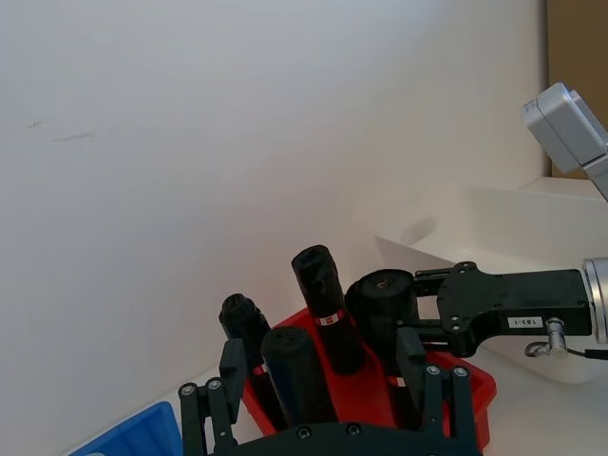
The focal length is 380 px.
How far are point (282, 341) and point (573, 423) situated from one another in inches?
10.70

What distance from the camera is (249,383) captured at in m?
0.383

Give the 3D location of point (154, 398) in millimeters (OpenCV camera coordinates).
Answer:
(-203, 237, 500)

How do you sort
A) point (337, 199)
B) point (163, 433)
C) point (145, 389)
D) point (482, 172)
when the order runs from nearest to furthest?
point (163, 433) < point (145, 389) < point (337, 199) < point (482, 172)

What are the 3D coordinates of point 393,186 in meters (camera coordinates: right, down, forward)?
(0.150, -0.061, 0.639)

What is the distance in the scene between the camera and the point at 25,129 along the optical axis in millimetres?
389

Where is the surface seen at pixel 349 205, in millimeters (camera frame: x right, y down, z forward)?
(70, -27, 601)

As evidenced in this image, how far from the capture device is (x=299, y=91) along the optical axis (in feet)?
1.732

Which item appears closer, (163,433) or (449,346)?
(449,346)

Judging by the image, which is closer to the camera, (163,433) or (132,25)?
(163,433)

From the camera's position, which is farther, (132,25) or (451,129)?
(451,129)

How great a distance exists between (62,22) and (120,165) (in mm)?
156

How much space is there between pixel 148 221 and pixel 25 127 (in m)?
0.158

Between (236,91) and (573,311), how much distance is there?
0.427 metres

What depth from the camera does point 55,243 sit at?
16.39 inches

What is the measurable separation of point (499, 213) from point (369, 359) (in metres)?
0.300

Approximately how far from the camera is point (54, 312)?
42.5cm

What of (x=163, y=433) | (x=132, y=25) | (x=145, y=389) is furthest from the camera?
(x=145, y=389)

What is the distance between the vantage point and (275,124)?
51.9 centimetres

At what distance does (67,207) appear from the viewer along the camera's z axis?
41.8cm

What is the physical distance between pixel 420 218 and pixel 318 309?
0.271m

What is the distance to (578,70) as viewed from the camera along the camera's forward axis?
0.697 m

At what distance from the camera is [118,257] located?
0.450m
